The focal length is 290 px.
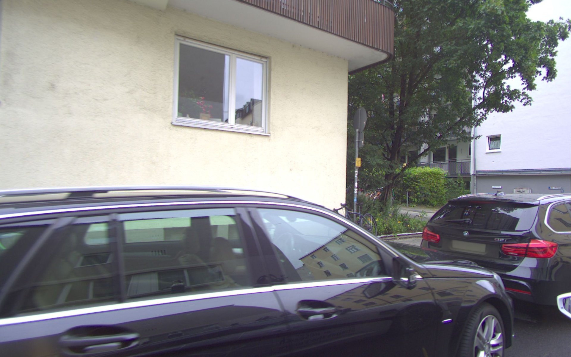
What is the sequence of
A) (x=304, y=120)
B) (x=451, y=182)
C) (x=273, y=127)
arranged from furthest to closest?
(x=451, y=182), (x=304, y=120), (x=273, y=127)

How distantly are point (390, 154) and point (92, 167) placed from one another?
27.4 ft

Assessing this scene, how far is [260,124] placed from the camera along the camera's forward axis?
5.95 metres

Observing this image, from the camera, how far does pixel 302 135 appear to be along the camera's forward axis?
6.30 meters

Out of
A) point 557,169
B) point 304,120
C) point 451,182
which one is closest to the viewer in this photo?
point 304,120

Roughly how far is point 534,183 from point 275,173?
1789 centimetres

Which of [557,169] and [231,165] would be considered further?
[557,169]

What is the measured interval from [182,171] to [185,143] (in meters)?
0.48

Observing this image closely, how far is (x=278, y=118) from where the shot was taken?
6.06m

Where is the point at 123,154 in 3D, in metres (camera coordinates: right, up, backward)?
(-2.60, 0.40, -4.63)

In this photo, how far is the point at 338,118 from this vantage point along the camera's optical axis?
6838mm

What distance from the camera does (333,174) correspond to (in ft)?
22.2

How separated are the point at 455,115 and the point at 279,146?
6702mm

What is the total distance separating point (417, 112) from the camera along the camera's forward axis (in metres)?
8.18

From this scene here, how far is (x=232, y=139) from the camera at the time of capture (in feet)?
18.2

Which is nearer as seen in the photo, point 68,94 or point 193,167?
point 68,94

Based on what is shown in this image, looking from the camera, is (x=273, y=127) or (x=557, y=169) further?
(x=557, y=169)

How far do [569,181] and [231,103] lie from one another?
1871cm

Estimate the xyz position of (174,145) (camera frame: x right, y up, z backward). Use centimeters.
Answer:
(-194, 58, -503)

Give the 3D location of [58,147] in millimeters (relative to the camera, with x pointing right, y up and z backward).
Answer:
(-3300, 455, -4212)

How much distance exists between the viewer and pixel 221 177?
5452mm

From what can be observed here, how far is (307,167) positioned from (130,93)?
358cm

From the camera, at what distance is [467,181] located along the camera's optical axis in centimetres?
1998
